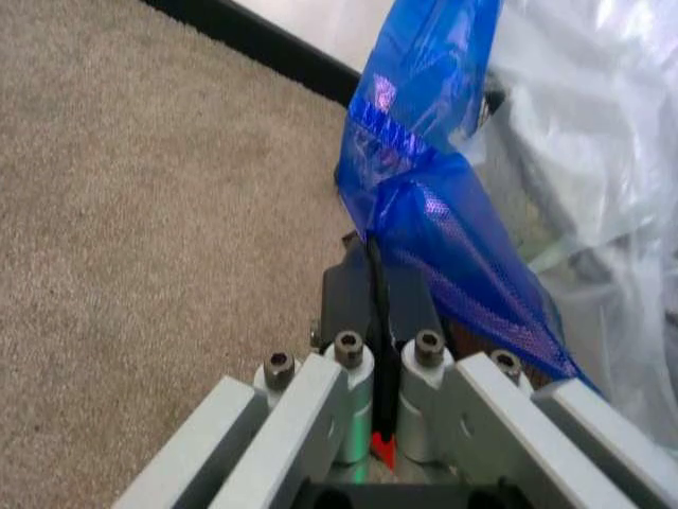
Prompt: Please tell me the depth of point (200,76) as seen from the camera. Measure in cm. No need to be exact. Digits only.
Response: 45

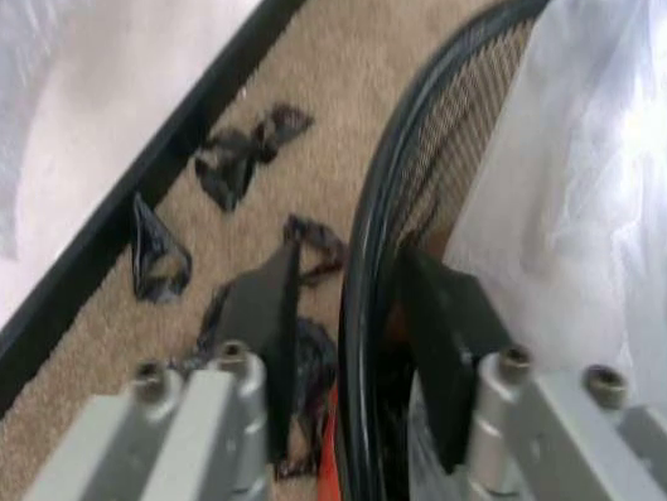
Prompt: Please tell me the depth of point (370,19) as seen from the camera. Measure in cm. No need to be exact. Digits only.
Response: 52

